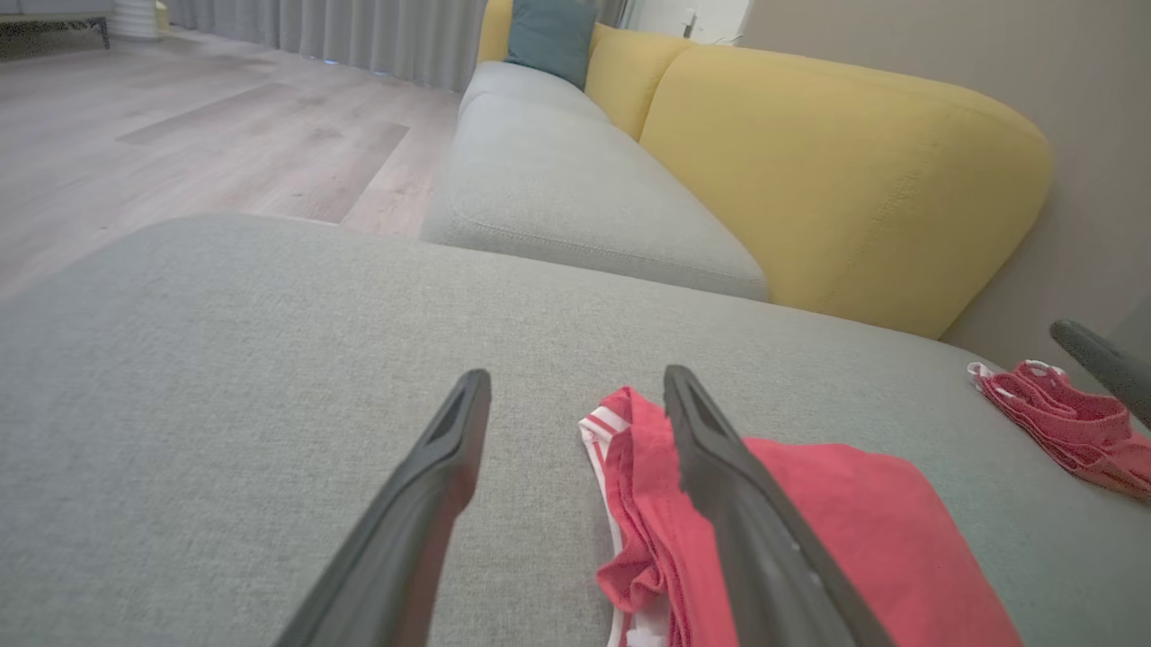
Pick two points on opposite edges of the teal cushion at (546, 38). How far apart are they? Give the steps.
True span ~ 43.8 cm
Opposite edges: (510, 33), (589, 46)
Apparent span = sqrt((589 - 510)**2 + (46 - 33)**2) = 80 px
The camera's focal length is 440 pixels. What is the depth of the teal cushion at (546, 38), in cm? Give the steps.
Depth = focal length * true span / apparent span = 440 * 43.8 / 80 = 240.9 cm
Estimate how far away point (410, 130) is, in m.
2.120
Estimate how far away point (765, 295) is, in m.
0.754
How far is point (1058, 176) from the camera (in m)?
0.638
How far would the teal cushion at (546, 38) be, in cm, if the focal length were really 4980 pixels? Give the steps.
Depth = focal length * true span / apparent span = 4980 * 43.8 / 80 = 2726.6 cm
